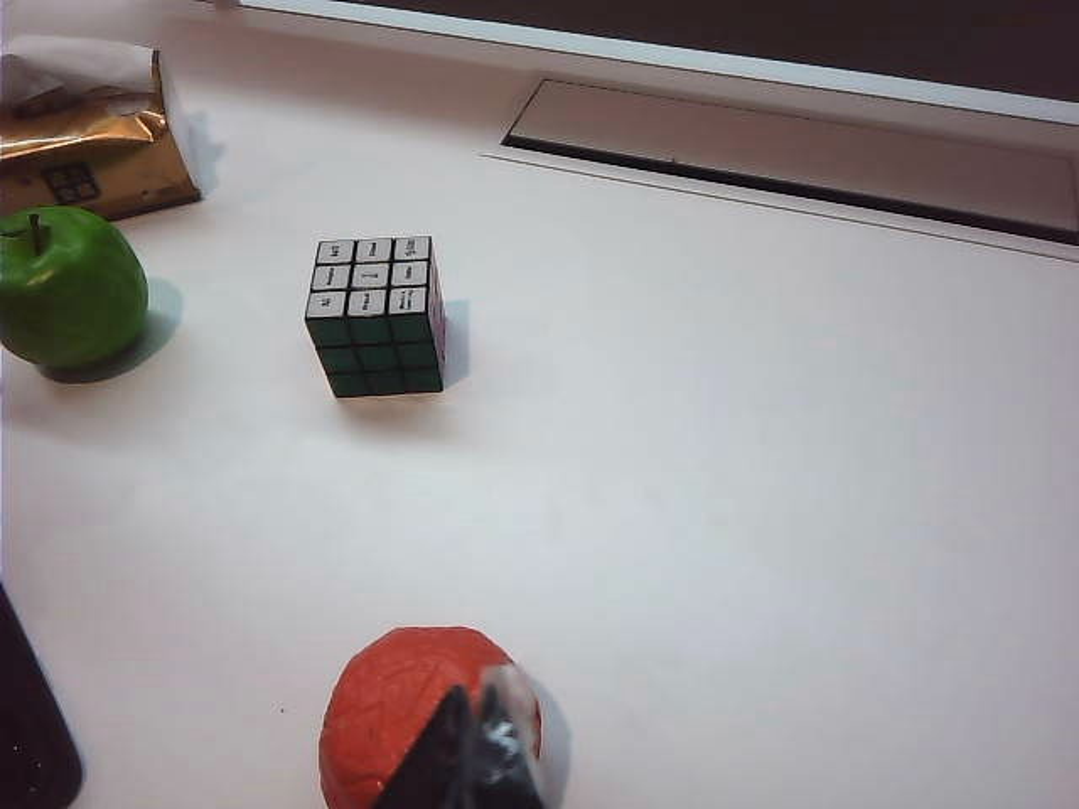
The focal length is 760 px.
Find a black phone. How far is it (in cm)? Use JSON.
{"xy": [39, 759], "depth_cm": 28.1}
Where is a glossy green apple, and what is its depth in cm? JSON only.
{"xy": [73, 282], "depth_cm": 37.3}
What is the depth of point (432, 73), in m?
0.60
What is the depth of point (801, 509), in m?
0.35
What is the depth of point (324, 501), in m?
0.36
